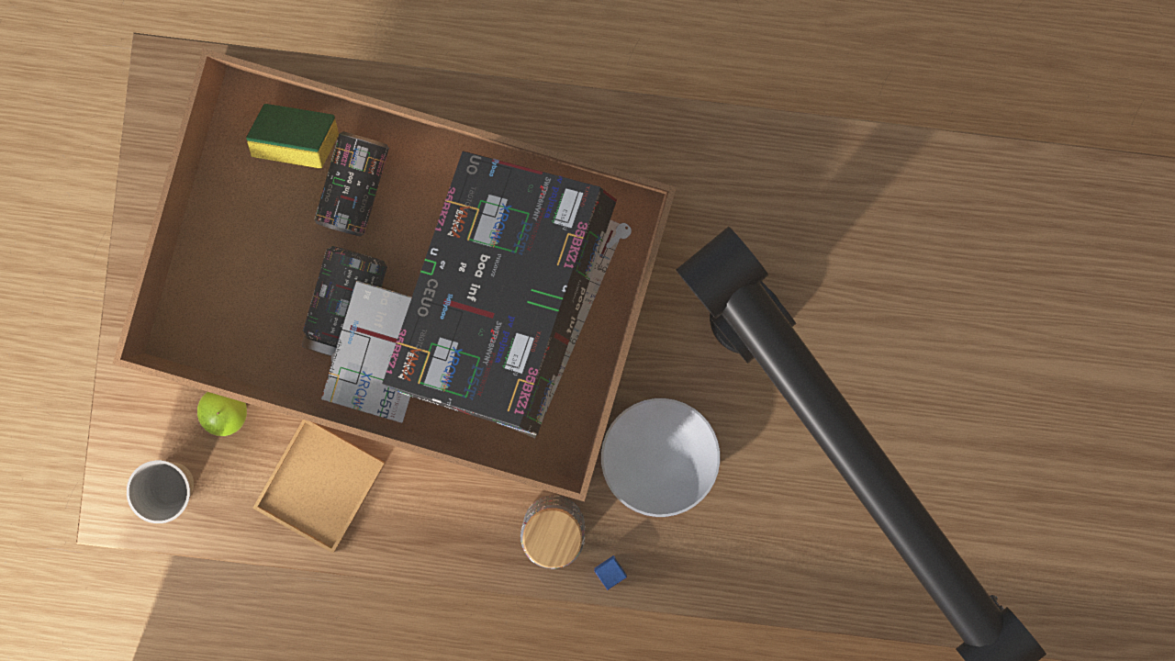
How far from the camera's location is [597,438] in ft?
9.907

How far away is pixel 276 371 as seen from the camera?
3184 mm

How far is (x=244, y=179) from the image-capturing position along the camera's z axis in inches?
125.02

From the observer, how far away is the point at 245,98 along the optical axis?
3.172 metres

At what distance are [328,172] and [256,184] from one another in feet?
0.346

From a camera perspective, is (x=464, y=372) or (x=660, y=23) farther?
(x=660, y=23)

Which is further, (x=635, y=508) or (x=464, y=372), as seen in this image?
(x=635, y=508)

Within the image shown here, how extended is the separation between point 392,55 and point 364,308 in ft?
2.741

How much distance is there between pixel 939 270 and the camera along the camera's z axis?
3.182 m

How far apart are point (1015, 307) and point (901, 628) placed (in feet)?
1.444

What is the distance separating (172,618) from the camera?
149.81 inches

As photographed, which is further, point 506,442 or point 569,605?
point 569,605

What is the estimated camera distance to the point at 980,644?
2.828m

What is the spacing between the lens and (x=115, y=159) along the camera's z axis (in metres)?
3.780

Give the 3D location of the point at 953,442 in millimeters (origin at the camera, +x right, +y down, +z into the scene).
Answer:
(472, 145, 3190)

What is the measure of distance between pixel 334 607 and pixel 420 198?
88.3 centimetres

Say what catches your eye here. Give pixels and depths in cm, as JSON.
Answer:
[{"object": "key", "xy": [620, 234], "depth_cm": 317.4}, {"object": "sponge", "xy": [292, 135], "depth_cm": 310.2}]

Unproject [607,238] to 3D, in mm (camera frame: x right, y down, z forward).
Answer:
(25, -119, 3178)
